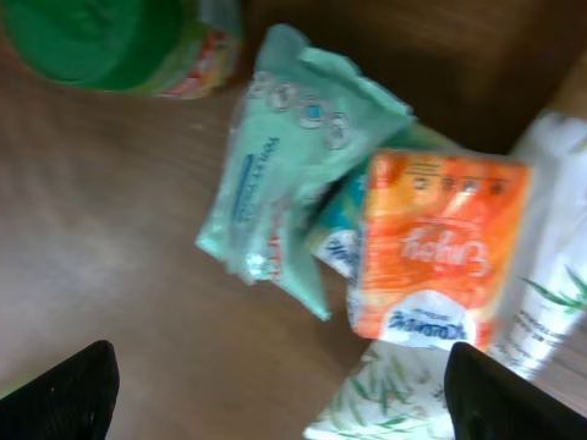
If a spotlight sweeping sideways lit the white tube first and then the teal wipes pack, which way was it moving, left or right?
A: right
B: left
B
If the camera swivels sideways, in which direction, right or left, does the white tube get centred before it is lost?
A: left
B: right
B
